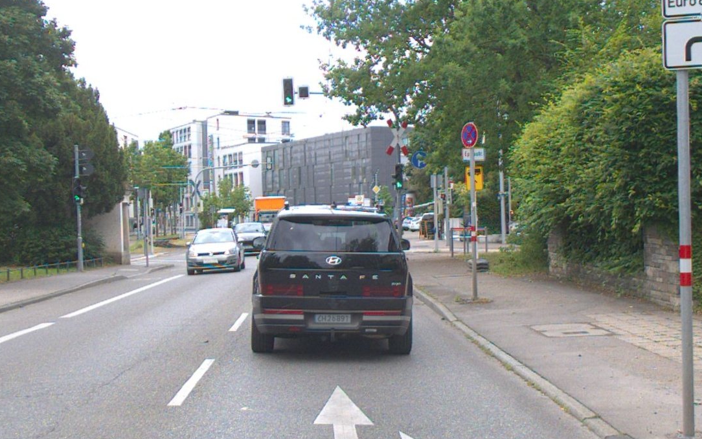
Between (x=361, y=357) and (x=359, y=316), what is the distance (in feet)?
3.23

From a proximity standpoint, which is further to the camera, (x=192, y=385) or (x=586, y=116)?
(x=586, y=116)

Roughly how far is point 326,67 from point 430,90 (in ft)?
15.4

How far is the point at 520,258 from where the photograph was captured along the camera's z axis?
1002 inches

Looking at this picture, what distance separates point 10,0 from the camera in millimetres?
29228

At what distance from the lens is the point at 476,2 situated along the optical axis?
2539 cm

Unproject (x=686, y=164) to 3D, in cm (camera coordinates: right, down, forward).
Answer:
(485, -76, 1521)

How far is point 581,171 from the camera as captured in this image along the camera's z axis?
17.8 metres

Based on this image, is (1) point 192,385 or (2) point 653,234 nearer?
(1) point 192,385

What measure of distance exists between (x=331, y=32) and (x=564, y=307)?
55.7 ft

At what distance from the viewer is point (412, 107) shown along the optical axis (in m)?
37.4

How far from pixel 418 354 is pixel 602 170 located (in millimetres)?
6077

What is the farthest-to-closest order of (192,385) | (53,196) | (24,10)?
(53,196) → (24,10) → (192,385)

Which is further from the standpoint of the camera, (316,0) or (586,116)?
(316,0)

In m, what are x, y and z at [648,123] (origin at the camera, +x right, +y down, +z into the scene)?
(4.37, -1.34, 15.42)

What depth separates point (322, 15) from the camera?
31.7 m

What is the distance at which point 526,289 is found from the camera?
66.5 feet

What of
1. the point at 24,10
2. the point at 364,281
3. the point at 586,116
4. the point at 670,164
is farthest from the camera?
the point at 24,10

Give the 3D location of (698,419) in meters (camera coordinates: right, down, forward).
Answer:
(2.52, 1.38, 7.61)

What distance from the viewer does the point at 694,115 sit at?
15.2 meters

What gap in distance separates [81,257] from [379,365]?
3214cm

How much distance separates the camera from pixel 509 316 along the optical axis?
16.1 meters

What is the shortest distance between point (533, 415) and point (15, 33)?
26.0m
